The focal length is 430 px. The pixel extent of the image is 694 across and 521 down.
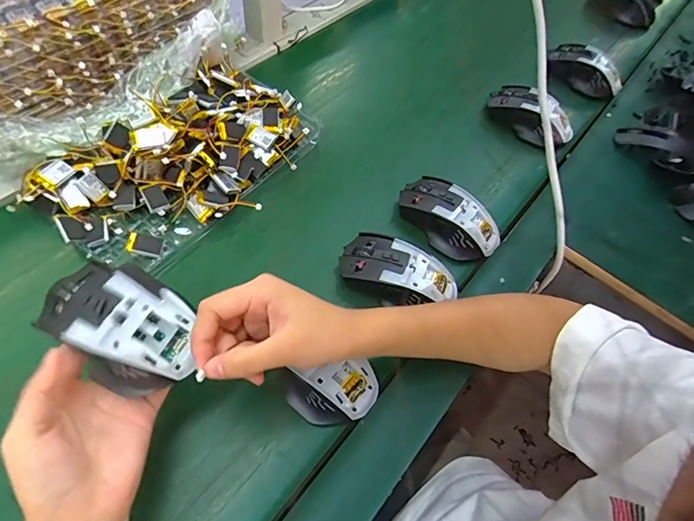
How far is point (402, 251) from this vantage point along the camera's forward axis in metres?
0.414

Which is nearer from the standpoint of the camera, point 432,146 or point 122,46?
point 122,46

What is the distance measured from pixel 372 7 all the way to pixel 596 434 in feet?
2.596

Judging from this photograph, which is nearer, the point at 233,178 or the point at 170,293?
the point at 170,293

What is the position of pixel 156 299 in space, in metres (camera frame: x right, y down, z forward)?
(-0.127, 0.026, 0.287)

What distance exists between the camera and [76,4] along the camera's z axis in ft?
1.373

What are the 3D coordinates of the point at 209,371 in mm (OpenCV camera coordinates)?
(-86, 69, 268)

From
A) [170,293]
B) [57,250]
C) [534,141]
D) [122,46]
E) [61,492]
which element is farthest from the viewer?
[534,141]

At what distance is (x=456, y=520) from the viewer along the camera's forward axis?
43.6 cm

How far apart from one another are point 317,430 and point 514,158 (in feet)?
1.386

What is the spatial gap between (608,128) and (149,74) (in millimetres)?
583

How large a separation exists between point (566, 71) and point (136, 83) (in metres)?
0.574

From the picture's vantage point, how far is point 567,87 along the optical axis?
63.5 centimetres

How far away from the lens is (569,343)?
35.3 cm

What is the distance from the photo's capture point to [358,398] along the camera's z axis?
0.361 metres

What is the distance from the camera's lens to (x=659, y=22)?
2.362 ft

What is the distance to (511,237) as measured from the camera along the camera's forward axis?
46.7 centimetres

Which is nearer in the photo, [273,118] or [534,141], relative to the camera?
[273,118]

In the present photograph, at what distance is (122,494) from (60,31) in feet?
1.360

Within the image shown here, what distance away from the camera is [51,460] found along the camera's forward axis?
0.799 feet

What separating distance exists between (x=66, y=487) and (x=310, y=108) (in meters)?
0.475

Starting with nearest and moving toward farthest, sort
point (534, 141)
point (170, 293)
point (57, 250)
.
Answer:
point (170, 293)
point (57, 250)
point (534, 141)

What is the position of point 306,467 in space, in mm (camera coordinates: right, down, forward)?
(-32, 165, 345)
